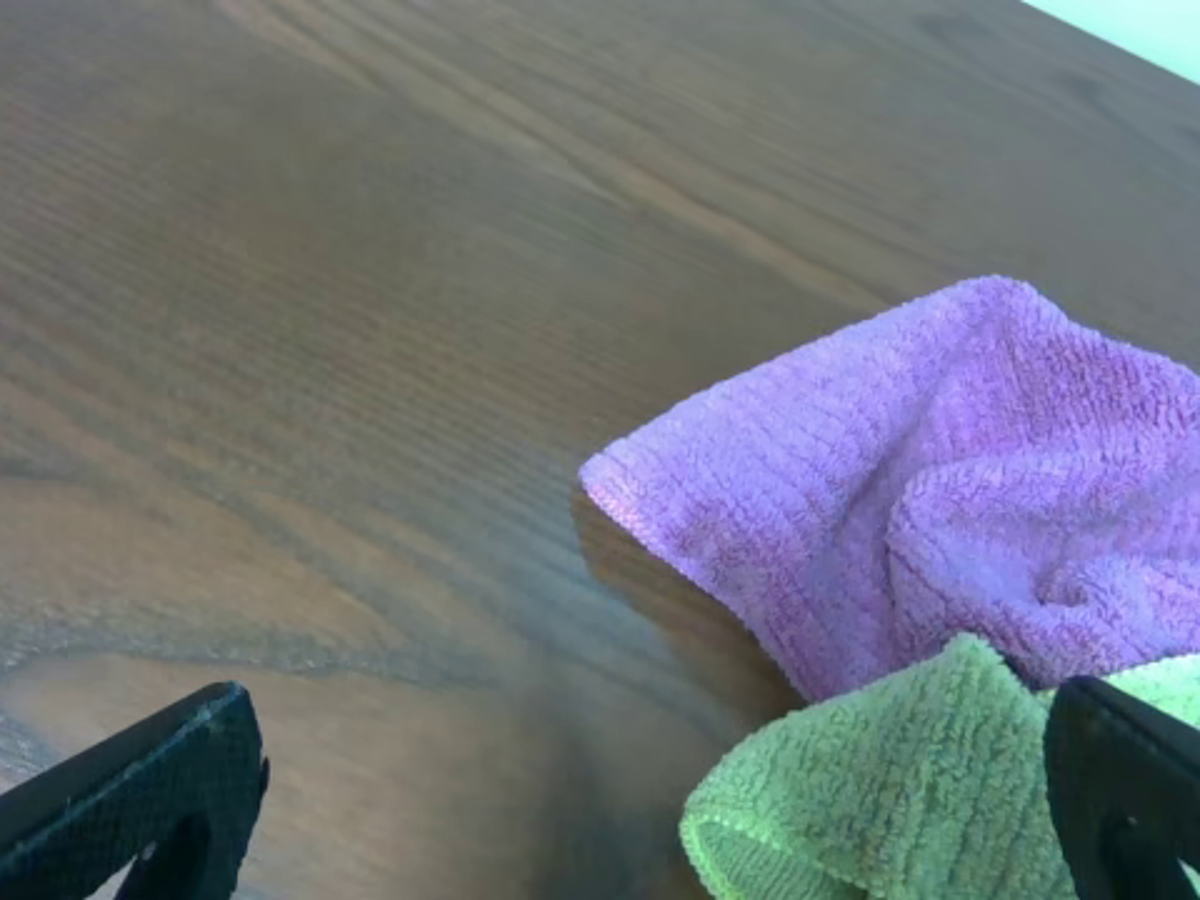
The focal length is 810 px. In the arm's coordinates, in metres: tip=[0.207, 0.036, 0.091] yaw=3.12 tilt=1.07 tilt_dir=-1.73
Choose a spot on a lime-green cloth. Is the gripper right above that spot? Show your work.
Lime-green cloth: pixel (878, 798)
Where the gripper would land: (524, 873)
Gap right in the image ~ 0.055 m
Gap up in the image ~ 0.006 m
Image right, in the arm's axes = (cos(yaw), sin(yaw)) = (cos(3.12), sin(3.12)) = (-1.000, 0.022)
Image up, in the arm's axes = (-sin(yaw), cos(yaw)) = (-0.022, -1.000)
Move = gap right * image right + gap up * image up = 0.055 * (-1.000, 0.022) + 0.006 * (-0.022, -1.000) = (-0.055, -0.005) m
New position = tip + move = (0.207, 0.036) + (-0.055, -0.005) = (0.152, 0.031) m
Distance to move = sqrt((-0.055)**2 + (-0.005)**2) = 0.055 m
Lined up (within 0.02 m)? 0.055 >= 0.02, so no
